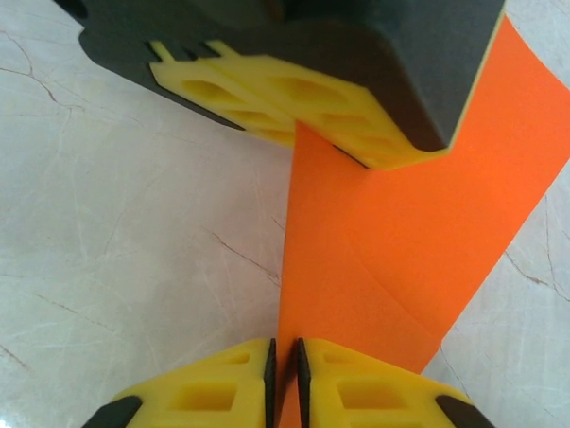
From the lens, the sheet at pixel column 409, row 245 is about thirteen centimetres away.
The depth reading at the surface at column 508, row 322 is fifteen centimetres.
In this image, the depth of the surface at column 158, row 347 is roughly eleven centimetres.
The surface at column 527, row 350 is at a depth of fifteen centimetres.
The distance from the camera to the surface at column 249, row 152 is fourteen centimetres.
